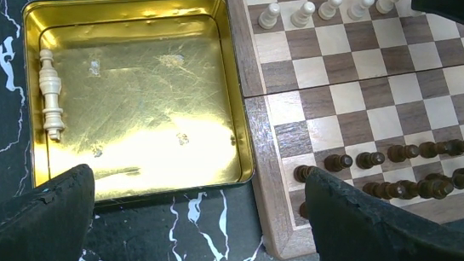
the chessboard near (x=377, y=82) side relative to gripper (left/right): Right
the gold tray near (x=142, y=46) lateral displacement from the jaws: 5.7 cm to the left
